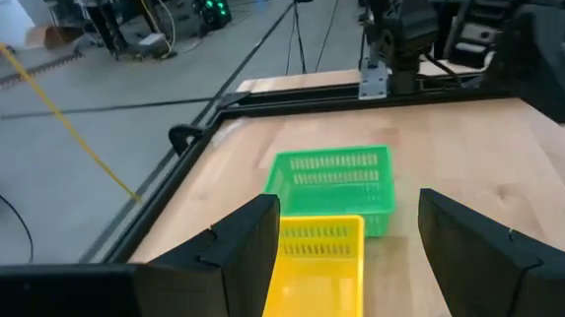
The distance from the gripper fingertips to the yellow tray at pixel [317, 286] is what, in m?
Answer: 0.255 metres
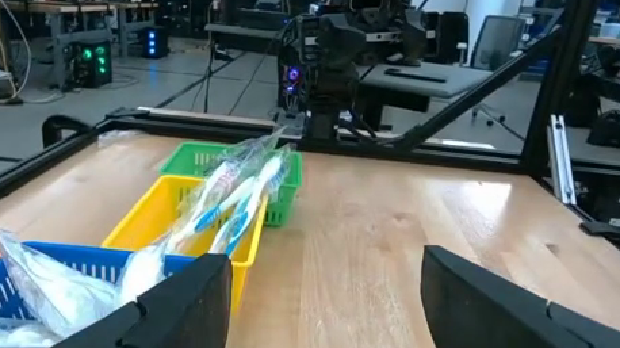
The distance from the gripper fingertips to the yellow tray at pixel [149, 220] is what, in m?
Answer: 0.327 metres
